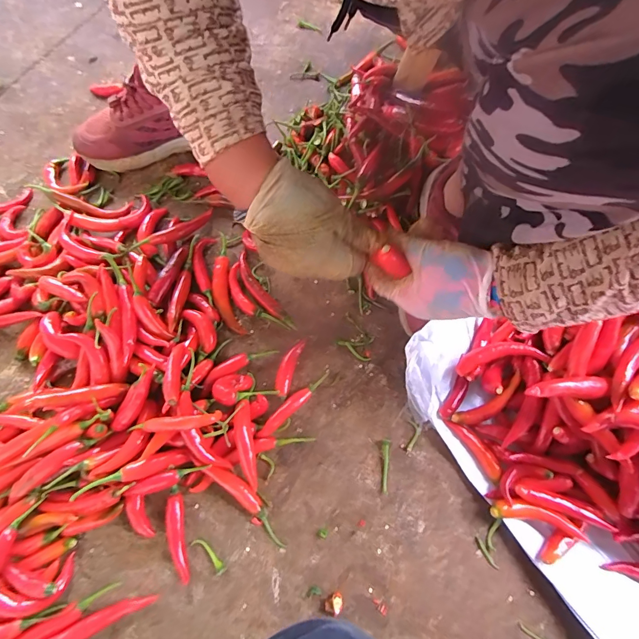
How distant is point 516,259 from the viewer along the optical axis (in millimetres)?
287

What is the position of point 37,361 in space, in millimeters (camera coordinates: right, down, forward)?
(-347, 51, 476)

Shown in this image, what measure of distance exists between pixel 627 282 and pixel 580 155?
13.4 cm

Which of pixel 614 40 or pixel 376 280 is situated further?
pixel 376 280

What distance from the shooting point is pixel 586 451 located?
0.401 meters

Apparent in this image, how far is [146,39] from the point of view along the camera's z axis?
10.24 inches

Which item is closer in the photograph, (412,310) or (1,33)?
(412,310)

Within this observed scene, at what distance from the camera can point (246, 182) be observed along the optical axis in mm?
292

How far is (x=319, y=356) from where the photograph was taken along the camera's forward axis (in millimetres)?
480

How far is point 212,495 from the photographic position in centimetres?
43.3

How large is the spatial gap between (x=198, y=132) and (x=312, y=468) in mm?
352

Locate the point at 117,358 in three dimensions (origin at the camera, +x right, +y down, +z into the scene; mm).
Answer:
(-229, 44, 437)

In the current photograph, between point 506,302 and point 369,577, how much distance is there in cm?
31.4

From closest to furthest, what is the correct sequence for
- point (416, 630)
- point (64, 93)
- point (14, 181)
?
point (416, 630) → point (14, 181) → point (64, 93)

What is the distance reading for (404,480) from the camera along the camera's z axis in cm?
43.0

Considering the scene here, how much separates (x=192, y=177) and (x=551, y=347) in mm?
530

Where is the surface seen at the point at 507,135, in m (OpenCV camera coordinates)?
(0.096, -0.094, 0.197)

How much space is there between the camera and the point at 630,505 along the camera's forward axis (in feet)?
1.236

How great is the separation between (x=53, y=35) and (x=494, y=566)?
1045 millimetres

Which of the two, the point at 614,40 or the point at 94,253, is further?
the point at 94,253

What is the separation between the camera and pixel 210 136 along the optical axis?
28.1 centimetres

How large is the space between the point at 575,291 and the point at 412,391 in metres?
0.189

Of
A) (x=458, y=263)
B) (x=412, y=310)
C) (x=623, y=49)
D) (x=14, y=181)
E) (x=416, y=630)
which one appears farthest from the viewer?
(x=14, y=181)
